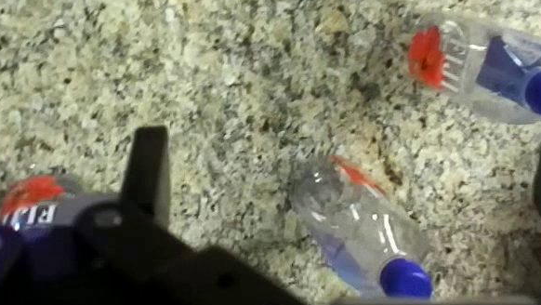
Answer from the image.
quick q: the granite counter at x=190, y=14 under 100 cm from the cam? yes
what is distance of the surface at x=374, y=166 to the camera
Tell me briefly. Somewhere near 62.6 cm.
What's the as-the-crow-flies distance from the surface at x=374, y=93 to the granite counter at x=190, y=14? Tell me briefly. Around 17.7 cm, point to point.
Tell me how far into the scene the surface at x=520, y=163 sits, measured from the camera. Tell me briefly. Around 65.7 cm.
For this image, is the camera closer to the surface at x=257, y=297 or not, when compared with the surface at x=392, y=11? yes
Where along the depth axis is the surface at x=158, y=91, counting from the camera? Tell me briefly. Estimated at 56.1 cm.
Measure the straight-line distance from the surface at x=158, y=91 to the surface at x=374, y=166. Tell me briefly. The distance is about 20.7 cm.
